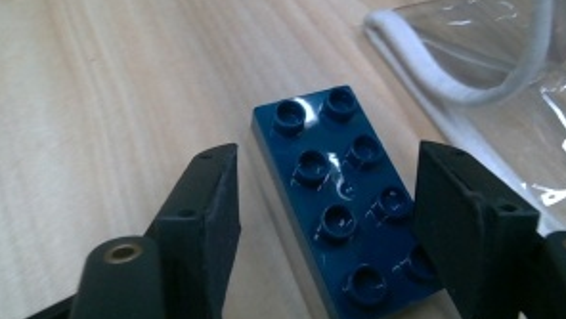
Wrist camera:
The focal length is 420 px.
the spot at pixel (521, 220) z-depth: 0.065 m
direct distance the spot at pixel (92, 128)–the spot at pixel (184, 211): 0.065 m
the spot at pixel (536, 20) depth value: 0.094 m
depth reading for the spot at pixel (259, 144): 0.114 m
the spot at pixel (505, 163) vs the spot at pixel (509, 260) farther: the spot at pixel (505, 163)
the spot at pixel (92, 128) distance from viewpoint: 0.120 m
